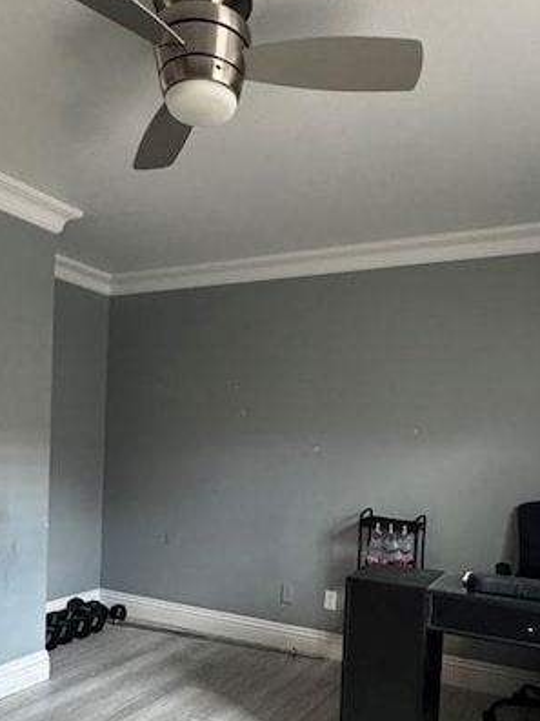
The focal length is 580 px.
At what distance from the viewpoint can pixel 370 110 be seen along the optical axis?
2367 millimetres

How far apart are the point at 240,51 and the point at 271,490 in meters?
2.76

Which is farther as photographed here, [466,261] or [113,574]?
[113,574]

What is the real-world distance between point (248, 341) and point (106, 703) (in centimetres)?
245

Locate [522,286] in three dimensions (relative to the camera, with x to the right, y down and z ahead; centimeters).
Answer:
(143, -36, 349)

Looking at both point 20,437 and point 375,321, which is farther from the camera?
point 375,321

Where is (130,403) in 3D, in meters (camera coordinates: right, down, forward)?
(-1.09, 0.38, 4.52)

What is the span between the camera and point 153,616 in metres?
4.12

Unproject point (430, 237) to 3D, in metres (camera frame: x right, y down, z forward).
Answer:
(0.93, -0.66, 3.65)

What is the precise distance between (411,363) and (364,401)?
0.37 metres

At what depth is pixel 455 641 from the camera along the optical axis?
10.7 ft

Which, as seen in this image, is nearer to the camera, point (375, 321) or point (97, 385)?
point (375, 321)

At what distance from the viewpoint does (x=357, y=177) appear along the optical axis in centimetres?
294

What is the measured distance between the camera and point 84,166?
289 centimetres

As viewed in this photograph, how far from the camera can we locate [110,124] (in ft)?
8.30

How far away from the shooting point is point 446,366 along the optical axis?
3586 mm

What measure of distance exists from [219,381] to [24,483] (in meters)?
1.57

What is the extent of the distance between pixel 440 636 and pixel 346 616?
0.49 meters

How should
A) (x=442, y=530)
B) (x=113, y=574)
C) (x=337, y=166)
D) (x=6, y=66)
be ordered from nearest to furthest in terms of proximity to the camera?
(x=6, y=66), (x=337, y=166), (x=442, y=530), (x=113, y=574)

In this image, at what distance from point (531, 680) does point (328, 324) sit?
95.9 inches

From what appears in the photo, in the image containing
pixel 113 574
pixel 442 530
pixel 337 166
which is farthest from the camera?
pixel 113 574

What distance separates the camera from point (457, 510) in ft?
11.2

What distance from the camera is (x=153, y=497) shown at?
4299 millimetres
